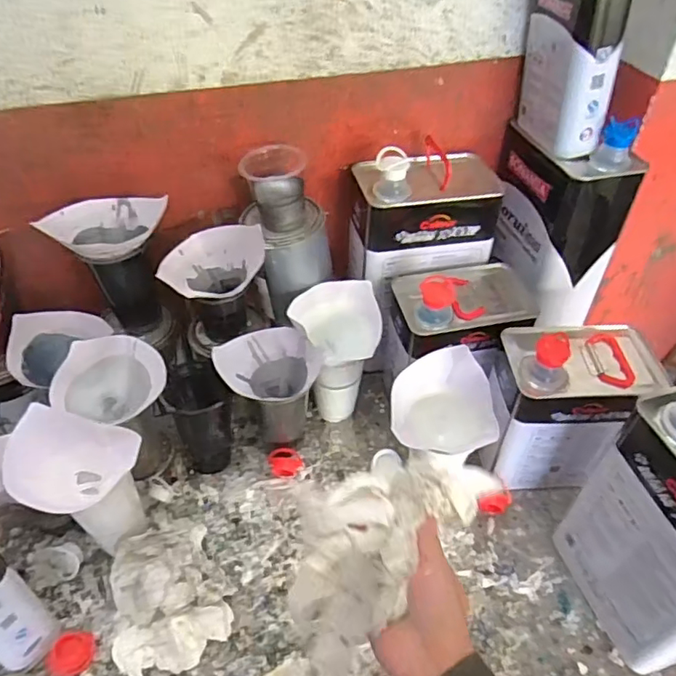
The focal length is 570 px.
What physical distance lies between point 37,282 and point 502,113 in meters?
0.641

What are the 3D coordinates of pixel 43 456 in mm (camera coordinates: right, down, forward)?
(-304, 123, 587)

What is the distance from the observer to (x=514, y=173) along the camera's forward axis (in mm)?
743

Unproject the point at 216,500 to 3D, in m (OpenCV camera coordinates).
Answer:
(-0.151, 0.203, 0.708)

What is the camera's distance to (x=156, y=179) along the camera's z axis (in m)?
0.663

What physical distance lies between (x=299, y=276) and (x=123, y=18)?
0.328m

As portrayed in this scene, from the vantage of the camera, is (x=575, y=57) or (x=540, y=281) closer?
(x=575, y=57)

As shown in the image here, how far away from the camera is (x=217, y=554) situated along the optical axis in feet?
2.160

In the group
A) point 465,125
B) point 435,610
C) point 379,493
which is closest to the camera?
point 435,610

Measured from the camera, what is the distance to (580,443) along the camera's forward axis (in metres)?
0.668

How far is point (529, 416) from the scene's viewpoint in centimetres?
66.9

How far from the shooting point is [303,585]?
16.45 inches

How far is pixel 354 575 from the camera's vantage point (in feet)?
1.445

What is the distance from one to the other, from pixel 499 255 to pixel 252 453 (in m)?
0.447

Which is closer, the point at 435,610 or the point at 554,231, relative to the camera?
the point at 435,610

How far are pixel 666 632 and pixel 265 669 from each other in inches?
15.22

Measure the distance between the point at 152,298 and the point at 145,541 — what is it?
301 millimetres

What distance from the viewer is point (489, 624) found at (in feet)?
1.995

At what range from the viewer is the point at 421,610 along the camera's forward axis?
1.340 ft

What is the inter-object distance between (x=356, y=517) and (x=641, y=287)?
2.101 feet

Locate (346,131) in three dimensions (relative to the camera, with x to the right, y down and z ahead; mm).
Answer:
(10, -252, 694)

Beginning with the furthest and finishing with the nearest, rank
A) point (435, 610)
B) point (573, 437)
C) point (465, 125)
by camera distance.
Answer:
point (465, 125), point (573, 437), point (435, 610)
